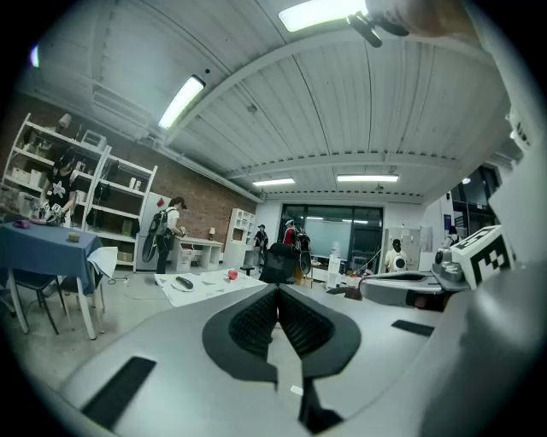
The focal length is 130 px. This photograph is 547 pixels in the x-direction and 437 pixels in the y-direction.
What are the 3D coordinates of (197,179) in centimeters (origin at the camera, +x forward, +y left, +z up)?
(309.4, 211.2, 111.1)

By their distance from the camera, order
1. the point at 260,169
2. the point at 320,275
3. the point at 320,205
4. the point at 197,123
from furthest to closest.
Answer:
the point at 320,205 > the point at 320,275 > the point at 260,169 > the point at 197,123

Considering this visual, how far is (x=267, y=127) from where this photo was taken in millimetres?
1879

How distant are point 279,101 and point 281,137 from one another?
2.325 ft

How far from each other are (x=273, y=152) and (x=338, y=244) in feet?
10.461

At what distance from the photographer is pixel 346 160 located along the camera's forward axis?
2.053 m

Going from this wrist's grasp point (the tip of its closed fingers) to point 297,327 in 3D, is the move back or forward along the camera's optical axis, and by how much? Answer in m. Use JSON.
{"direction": "back", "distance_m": 0.033}

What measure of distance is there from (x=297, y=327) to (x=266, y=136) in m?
2.580

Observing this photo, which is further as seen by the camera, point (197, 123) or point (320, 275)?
point (320, 275)

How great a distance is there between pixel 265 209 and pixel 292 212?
106.3cm

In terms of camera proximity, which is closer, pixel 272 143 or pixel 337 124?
pixel 337 124

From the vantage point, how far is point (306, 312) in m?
0.074

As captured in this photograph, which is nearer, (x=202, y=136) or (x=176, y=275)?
(x=176, y=275)

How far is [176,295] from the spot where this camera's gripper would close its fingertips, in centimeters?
71.6

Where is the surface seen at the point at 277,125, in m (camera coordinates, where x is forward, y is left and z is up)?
(1.796, -0.033, 1.541)

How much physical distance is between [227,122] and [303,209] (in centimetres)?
357.6

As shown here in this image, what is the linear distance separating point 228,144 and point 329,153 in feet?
6.772

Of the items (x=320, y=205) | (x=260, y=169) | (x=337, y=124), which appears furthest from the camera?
(x=320, y=205)

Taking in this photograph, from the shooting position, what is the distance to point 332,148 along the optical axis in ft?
6.745

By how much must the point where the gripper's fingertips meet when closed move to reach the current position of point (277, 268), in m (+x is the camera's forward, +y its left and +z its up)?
(1.577, -0.020, -0.595)

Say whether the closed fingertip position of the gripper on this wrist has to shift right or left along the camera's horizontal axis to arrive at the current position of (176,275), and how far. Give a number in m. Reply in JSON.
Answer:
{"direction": "left", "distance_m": 0.689}

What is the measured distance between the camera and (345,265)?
11.726 ft

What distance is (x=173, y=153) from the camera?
7.158 feet

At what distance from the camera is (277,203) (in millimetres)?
4799

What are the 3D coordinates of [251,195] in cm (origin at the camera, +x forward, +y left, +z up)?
(440.2, 82.0, 89.6)

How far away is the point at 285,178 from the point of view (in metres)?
2.940

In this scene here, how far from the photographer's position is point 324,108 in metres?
1.346
